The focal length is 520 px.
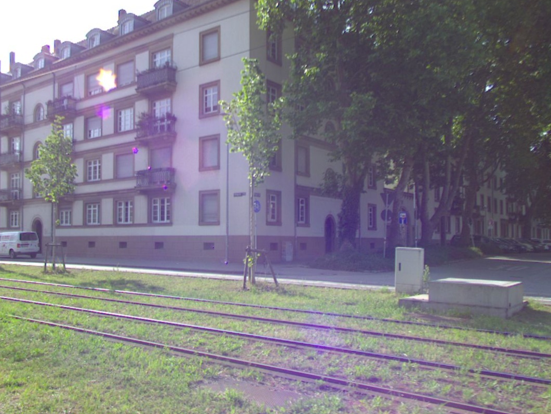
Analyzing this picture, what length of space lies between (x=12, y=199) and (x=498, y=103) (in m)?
38.7

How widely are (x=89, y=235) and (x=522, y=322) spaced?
1273 inches

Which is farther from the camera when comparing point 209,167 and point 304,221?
point 304,221

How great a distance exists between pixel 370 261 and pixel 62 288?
14.9m

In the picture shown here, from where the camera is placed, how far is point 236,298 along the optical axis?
1292 cm

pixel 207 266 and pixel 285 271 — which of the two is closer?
pixel 285 271

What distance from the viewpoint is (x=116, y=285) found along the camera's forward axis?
16081 millimetres

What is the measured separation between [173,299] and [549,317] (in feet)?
25.9

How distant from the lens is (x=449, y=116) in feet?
86.3

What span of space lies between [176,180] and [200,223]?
3.29m

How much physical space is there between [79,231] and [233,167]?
592 inches

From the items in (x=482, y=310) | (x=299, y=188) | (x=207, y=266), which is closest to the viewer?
(x=482, y=310)

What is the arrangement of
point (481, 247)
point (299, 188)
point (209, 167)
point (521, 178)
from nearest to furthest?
1. point (209, 167)
2. point (299, 188)
3. point (481, 247)
4. point (521, 178)

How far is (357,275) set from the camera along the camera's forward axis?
76.1 feet

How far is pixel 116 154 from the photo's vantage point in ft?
116

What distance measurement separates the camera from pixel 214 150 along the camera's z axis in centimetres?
3068

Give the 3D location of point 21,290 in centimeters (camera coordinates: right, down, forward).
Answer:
(-768, 245, 1470)

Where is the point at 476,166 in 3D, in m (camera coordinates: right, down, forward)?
(16.42, -3.25, 46.54)

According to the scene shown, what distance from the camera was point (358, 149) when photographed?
80.3ft

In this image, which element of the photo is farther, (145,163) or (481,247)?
(481,247)

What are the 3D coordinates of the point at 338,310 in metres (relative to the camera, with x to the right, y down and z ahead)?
(1.27, 2.10, 11.07)

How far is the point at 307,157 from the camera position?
3454 centimetres

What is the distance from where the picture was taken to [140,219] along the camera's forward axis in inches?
1326
